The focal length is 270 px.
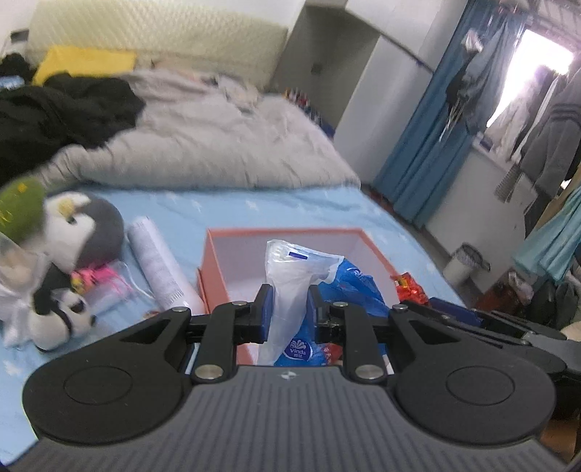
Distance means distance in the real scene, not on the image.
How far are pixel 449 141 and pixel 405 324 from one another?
88.82 inches

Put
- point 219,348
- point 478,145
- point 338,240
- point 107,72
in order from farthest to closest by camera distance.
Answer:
1. point 478,145
2. point 107,72
3. point 338,240
4. point 219,348

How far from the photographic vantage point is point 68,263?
0.287 meters

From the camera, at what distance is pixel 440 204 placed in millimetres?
2153

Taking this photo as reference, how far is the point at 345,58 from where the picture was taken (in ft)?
5.629

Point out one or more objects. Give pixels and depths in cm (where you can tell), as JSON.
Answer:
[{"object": "grey duvet", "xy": [218, 145], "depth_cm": 63.7}, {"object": "green plush", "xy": [22, 207]}, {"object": "light blue bed sheet", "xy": [254, 207], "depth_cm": 66.2}]

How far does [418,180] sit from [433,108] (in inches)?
25.88

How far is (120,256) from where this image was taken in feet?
1.344

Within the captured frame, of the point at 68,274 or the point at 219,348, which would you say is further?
the point at 68,274

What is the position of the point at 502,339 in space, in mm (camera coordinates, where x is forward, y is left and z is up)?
(120, -132, -69)

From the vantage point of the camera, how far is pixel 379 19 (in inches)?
51.14

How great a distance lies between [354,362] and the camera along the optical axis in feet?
0.211

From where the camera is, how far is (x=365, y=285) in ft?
0.501

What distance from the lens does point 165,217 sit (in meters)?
0.524

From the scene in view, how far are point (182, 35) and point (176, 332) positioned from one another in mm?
1870

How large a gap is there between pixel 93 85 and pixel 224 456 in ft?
3.256

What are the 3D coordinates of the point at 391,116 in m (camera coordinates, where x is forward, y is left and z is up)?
(1.999, -0.831, 0.912)

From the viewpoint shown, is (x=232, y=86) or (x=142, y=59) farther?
(x=142, y=59)
